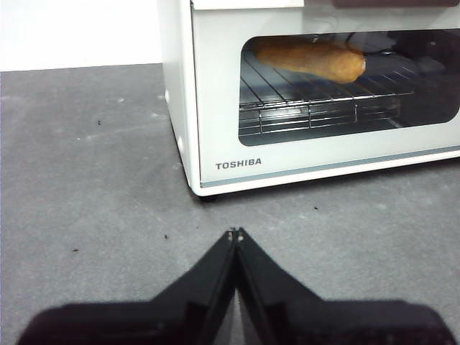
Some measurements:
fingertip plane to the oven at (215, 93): 0.142 meters
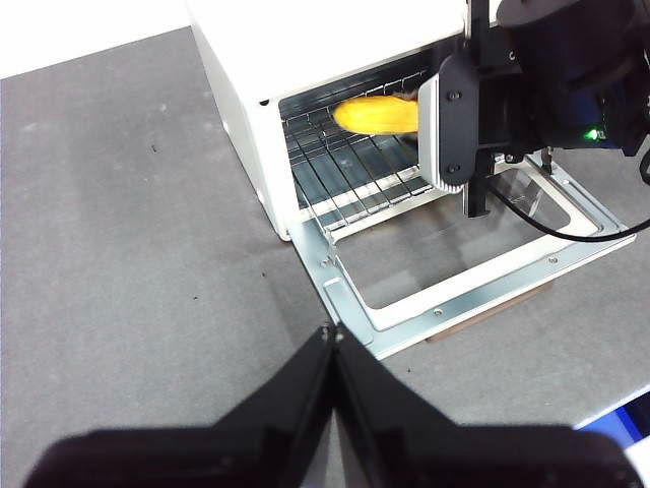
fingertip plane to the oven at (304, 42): 0.288 meters
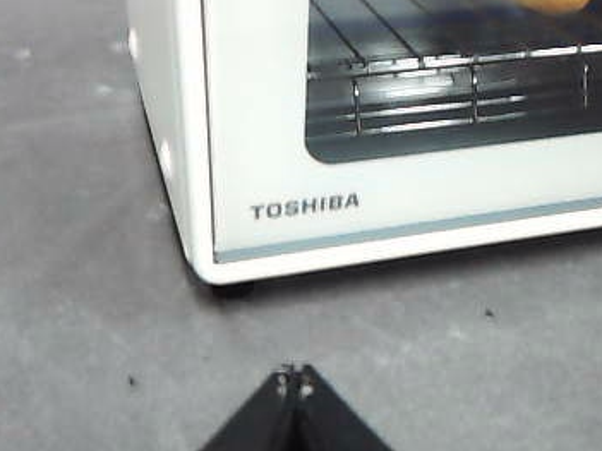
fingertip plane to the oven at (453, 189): 0.179 meters
